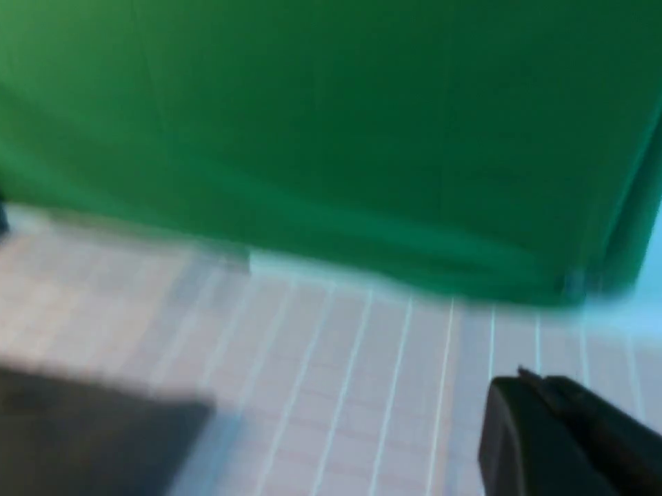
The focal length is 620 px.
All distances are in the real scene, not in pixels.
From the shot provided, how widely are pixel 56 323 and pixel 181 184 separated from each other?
0.22m

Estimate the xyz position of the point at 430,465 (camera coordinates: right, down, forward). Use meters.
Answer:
(0.090, 0.198, 0.571)

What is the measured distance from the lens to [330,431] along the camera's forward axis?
1.954ft

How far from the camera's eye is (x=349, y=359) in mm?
668

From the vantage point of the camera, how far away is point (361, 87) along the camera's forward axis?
2.107ft

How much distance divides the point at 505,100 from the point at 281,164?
0.26 m

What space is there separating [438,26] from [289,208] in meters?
0.28

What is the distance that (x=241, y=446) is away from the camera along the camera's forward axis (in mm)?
579

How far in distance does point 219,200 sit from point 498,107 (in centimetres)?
35.1

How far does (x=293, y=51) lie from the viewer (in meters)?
0.64

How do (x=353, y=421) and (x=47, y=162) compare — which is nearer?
(x=353, y=421)

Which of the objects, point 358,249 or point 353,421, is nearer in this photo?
point 353,421

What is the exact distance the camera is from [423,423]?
1.991 feet

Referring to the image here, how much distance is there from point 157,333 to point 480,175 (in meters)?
0.39

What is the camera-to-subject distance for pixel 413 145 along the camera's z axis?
67.1 cm

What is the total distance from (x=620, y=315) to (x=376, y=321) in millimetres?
281

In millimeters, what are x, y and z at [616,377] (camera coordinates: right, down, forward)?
(295, 135, 664)

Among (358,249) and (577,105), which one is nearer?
(577,105)

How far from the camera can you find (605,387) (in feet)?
2.15

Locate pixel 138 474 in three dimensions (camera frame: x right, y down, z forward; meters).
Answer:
(-0.166, 0.195, 0.531)

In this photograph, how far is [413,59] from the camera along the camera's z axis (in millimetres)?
610
